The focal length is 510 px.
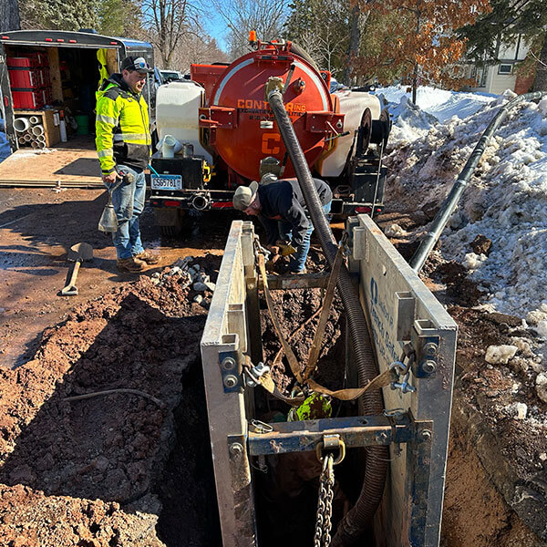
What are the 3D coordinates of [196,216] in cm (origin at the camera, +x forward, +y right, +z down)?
(838, -127, -94)

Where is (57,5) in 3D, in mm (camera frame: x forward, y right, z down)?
(21000, -8896, -11040)

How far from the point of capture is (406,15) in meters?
15.4

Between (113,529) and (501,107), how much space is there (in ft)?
30.0

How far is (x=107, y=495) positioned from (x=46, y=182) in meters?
8.84

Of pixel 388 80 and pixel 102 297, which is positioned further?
pixel 388 80

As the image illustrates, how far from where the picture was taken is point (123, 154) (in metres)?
5.66

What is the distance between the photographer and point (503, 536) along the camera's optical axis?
298cm

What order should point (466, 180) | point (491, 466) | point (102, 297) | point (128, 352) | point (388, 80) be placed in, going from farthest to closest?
point (388, 80) > point (466, 180) > point (102, 297) > point (128, 352) > point (491, 466)

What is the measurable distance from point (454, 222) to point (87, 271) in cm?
492

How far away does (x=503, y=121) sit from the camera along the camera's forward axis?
8.73 meters

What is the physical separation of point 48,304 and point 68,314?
1.70 ft

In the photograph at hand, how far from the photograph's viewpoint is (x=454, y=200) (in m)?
6.72

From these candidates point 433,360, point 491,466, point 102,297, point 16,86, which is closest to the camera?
point 433,360

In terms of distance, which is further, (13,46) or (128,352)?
(13,46)

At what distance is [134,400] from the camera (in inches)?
135

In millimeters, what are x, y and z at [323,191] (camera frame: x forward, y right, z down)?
(5500, 537, -882)

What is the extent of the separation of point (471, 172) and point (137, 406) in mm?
6057

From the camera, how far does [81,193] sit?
9.90 m

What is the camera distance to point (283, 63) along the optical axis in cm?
614

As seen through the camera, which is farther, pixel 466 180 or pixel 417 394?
pixel 466 180

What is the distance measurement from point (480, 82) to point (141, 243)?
29833mm

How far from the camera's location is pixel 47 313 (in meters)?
4.97
